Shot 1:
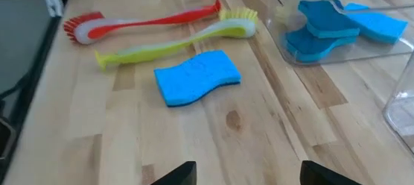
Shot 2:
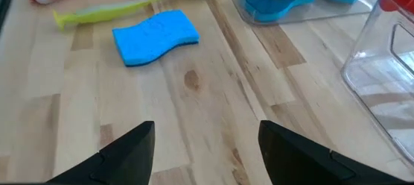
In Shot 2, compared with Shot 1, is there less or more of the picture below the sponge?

more

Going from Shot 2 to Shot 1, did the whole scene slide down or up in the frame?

down

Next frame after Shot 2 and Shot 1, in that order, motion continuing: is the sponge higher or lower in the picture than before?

lower

